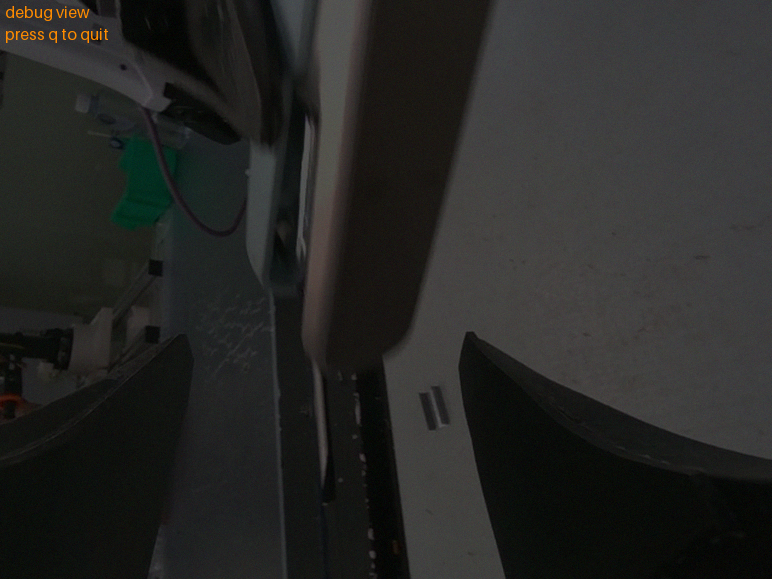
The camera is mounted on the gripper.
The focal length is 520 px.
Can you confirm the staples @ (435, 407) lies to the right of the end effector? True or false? true
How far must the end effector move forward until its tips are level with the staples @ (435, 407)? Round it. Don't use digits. seven centimetres
